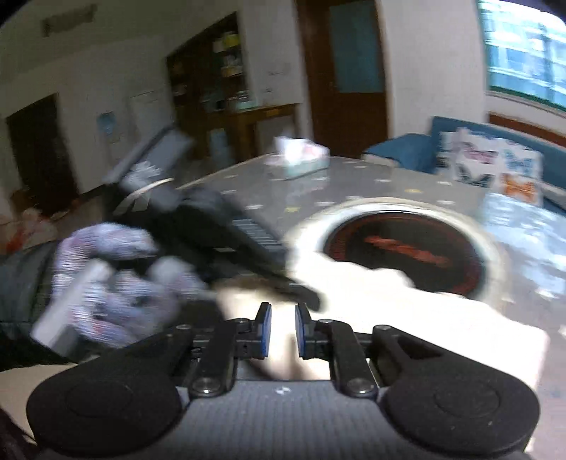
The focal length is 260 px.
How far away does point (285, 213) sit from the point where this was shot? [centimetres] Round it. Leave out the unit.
47
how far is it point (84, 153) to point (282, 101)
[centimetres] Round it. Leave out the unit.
325
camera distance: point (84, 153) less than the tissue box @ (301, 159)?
no
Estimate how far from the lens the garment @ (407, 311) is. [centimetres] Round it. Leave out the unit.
22
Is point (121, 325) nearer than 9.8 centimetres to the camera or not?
no
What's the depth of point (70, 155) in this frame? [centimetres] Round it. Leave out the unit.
298
